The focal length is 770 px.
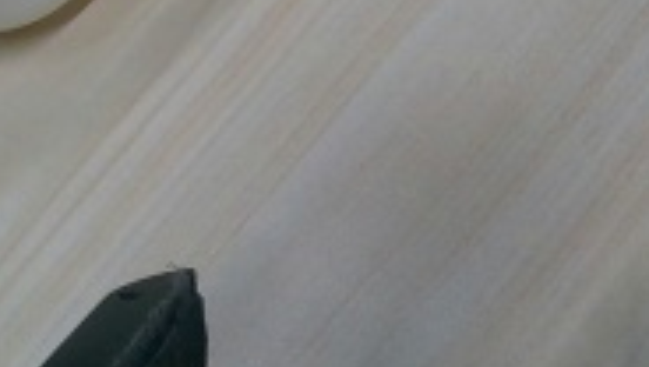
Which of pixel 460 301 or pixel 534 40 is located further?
pixel 534 40

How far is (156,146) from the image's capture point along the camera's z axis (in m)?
0.158

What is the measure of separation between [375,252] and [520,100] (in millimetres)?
41

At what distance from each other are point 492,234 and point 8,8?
10.8cm

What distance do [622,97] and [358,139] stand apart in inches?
2.00

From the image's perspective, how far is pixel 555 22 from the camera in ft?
0.511

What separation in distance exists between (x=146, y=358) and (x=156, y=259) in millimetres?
69

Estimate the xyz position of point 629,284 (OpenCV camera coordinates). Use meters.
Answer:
(0.052, 0.017, 0.127)

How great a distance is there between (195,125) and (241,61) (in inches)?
0.67

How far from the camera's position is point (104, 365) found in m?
0.073

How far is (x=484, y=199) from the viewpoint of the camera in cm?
13.9

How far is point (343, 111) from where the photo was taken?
154 millimetres

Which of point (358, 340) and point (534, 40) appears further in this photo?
point (534, 40)

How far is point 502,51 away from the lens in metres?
0.154

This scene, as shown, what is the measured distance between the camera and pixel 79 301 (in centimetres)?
14.4

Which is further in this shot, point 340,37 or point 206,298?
point 340,37

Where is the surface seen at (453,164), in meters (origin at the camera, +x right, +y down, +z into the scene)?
(0.024, -0.003, 0.144)

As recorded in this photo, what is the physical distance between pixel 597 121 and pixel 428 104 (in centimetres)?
3.2

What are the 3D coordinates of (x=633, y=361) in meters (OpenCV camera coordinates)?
(0.051, 0.029, 0.120)

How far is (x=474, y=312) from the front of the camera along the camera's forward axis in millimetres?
129

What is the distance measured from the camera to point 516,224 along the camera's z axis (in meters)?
0.136
